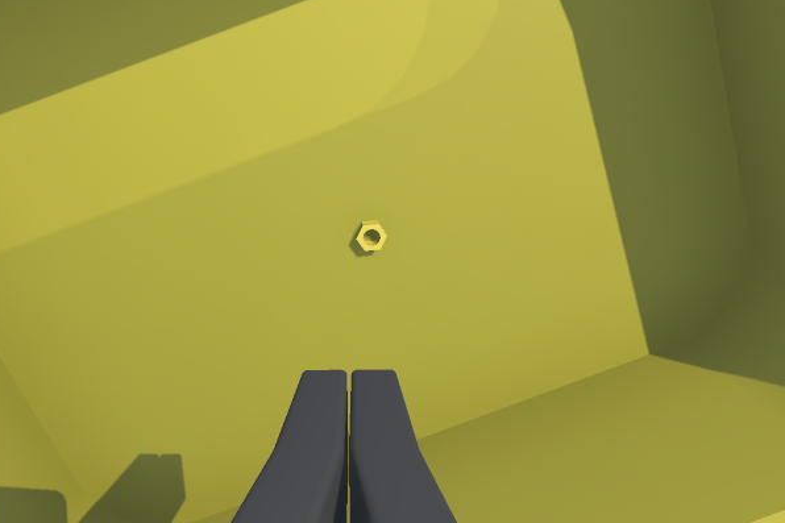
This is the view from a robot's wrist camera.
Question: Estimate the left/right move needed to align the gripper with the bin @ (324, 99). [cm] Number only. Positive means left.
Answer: 1

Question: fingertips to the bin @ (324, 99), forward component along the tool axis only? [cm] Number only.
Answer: 12

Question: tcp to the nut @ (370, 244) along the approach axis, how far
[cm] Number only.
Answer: 11

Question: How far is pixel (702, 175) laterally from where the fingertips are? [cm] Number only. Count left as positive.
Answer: -13

